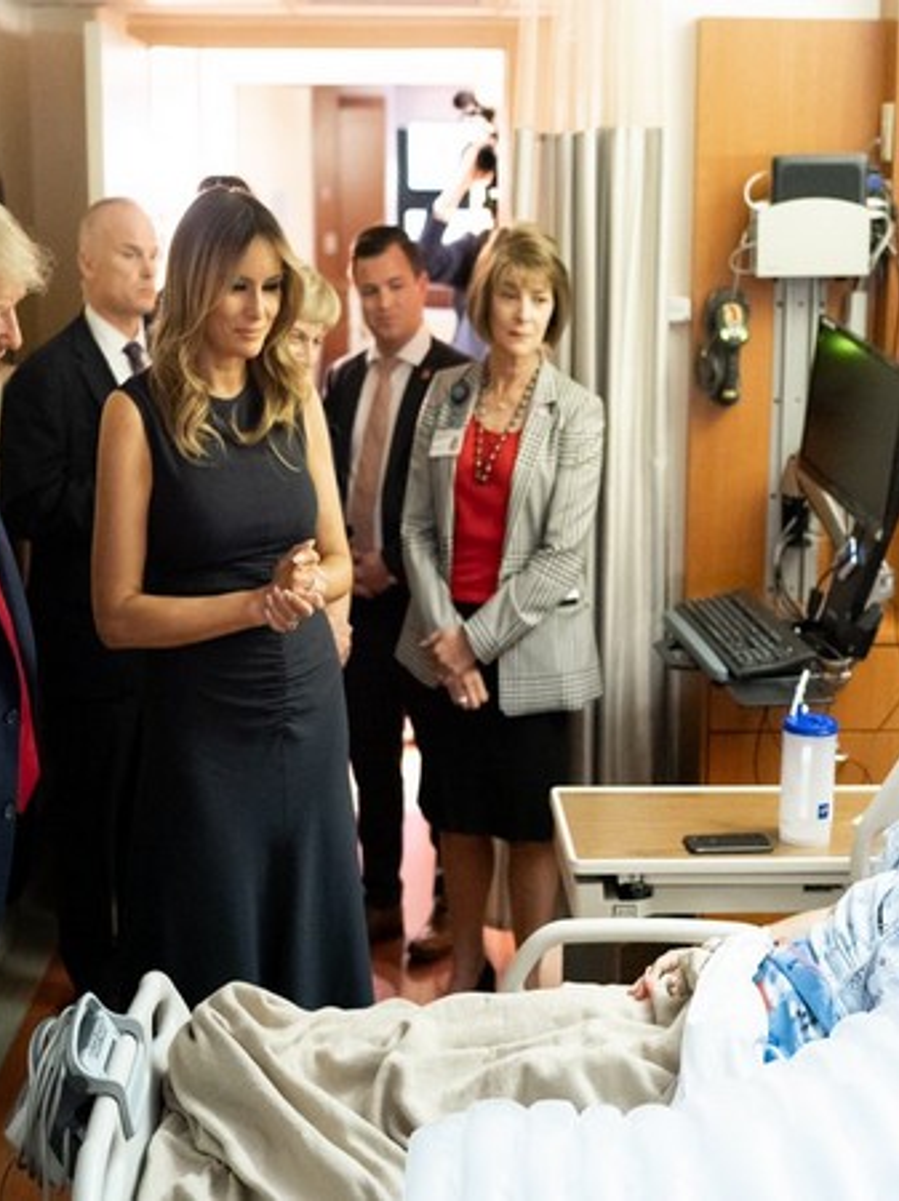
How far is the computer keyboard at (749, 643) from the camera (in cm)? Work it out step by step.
Edges: (670, 635), (794, 621)
Physical span ≈ 24.0 cm
Span in pixels = sqrt((794 - 670)^2 + (635 - 621)^2) = 125 px
Focal length ≈ 1980 px
Distance = focal length * physical span / span in pixels = 1980 * 24.0 / 125 = 380.2 cm
